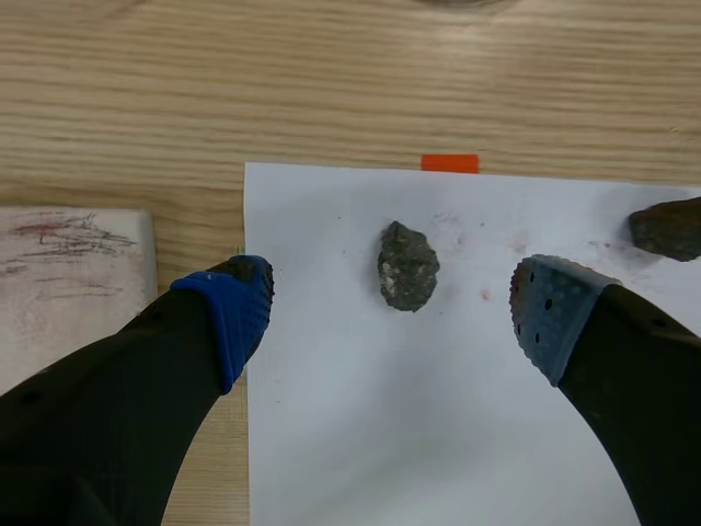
- quick q: the white paper at pixel x=438, y=438 under 10 centimetres from the cam? Return a boolean.
= false
- quick q: point x=230, y=227 under 7.3 centimetres from the cam? Return a boolean.
= false
- quick q: point x=612, y=390 under 20 centimetres from the cam? Return a boolean.
= true
